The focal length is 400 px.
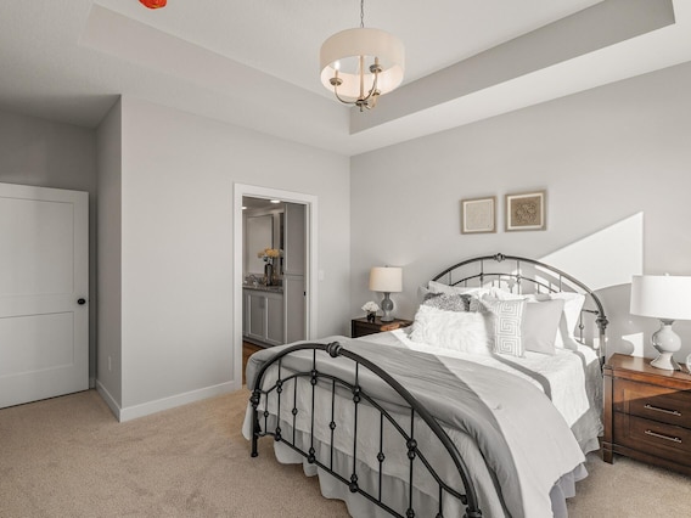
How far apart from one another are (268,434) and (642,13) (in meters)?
3.46

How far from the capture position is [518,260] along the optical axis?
11.8 ft

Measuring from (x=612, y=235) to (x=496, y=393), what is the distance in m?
1.94

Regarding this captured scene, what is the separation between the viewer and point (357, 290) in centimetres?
505

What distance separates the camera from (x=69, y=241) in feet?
12.8

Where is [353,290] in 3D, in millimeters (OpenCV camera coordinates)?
(101, 397, 5103)

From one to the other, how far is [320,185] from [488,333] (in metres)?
2.73

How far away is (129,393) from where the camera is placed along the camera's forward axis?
3302 millimetres

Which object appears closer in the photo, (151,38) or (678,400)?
(678,400)

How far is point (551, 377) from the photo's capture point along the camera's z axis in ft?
7.66

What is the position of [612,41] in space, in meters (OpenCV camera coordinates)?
(1.67, -1.36, 2.52)

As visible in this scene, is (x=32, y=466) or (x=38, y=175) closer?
(x=32, y=466)

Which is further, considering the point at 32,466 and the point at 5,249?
the point at 5,249

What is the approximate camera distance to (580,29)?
2645 mm

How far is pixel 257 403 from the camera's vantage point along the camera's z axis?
2.60m

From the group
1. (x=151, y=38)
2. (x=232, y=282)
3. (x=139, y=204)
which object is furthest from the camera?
(x=232, y=282)

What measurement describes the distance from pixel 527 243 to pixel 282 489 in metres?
2.75

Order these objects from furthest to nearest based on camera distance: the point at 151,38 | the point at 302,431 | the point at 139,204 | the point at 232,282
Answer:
the point at 232,282 → the point at 139,204 → the point at 151,38 → the point at 302,431

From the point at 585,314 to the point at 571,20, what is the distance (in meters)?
2.13

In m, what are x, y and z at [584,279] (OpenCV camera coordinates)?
(1.90, 0.16, 3.19)

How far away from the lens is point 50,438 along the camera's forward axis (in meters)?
2.93

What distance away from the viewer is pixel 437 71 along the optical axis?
346cm

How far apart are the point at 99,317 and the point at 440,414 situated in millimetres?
3714
